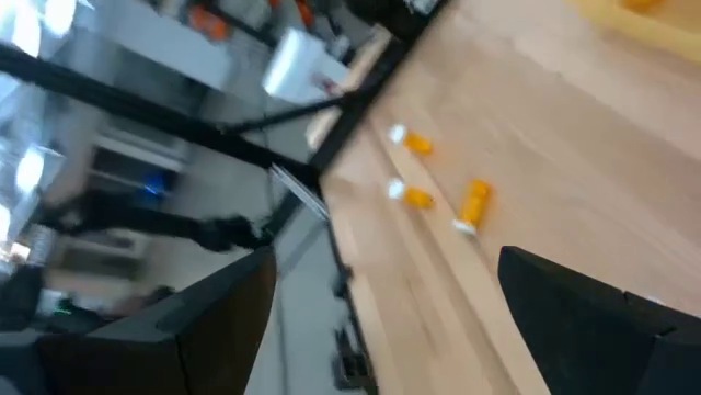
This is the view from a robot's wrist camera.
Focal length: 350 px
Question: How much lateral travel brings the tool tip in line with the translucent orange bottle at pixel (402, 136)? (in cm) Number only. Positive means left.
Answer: -5.9

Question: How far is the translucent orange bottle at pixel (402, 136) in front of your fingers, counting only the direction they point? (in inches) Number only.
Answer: 15.7

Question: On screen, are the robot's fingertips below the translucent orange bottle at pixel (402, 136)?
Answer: yes

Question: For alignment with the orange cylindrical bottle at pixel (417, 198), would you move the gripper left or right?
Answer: right

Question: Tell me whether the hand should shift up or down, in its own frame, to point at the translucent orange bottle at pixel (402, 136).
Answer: down

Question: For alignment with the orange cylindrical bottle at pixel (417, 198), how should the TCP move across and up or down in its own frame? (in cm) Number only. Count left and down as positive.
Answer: (-7.8, 11.1)

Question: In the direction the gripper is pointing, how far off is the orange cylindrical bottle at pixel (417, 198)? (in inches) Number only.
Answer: 14.0

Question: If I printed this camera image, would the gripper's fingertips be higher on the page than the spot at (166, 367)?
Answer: yes

